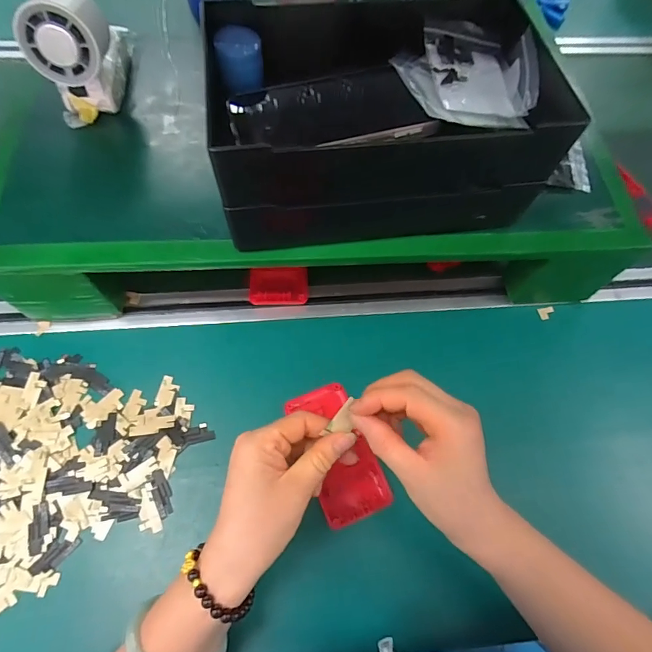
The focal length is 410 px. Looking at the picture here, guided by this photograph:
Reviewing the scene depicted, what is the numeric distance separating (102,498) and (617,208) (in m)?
0.55

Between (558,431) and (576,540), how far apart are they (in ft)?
0.96

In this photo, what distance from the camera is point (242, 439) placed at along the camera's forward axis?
263 mm

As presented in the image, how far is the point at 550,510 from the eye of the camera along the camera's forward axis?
1.06 meters

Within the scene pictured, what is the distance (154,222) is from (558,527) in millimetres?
1181

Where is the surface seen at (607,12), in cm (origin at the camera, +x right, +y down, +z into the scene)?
(60.0, -66.8, 87.7)

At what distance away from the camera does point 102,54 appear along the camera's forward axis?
15.38 inches

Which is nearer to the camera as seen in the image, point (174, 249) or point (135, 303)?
point (174, 249)

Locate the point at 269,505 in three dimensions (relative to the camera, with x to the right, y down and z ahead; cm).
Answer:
(-3.4, 10.8, 24.6)

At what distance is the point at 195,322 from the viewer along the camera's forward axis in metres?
0.45

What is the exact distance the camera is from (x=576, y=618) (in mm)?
253

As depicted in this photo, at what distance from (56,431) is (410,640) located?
0.35 meters

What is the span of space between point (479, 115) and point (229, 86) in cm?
20.0

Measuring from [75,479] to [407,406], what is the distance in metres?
0.31

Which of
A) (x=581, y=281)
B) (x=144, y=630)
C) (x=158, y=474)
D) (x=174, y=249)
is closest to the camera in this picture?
(x=144, y=630)

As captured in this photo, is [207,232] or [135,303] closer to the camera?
[207,232]

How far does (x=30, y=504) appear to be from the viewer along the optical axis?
353mm

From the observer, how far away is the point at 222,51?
1.052ft

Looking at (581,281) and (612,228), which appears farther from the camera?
(581,281)

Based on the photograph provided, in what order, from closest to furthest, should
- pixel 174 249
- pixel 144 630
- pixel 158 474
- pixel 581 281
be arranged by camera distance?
pixel 144 630
pixel 174 249
pixel 158 474
pixel 581 281

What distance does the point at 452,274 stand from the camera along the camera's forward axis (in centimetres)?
47.9

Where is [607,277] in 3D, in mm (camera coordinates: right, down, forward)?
(292, -51, 426)

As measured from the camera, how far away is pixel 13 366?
1.333 ft
